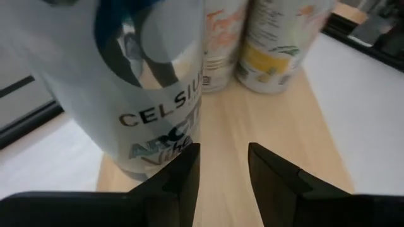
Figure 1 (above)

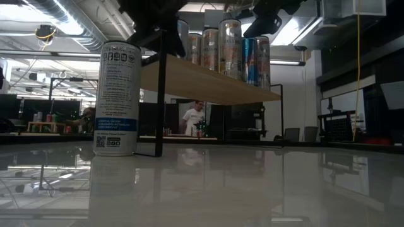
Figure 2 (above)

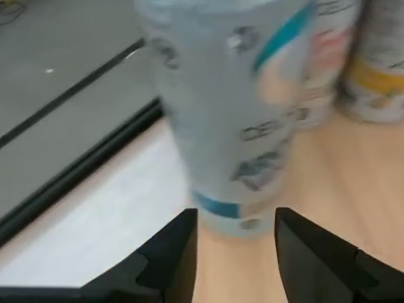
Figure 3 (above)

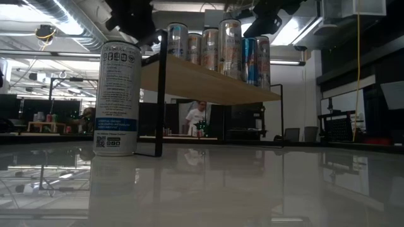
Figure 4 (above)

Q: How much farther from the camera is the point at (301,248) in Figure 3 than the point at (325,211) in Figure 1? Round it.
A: 0.03 m
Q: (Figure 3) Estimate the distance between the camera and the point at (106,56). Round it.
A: 1.97 m
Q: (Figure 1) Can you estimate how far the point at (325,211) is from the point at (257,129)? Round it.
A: 0.13 m
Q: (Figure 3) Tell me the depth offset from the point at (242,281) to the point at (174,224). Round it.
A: -0.10 m
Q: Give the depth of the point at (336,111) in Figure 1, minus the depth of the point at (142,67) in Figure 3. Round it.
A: -1.48 m
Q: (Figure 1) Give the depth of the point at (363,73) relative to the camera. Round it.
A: 0.43 m
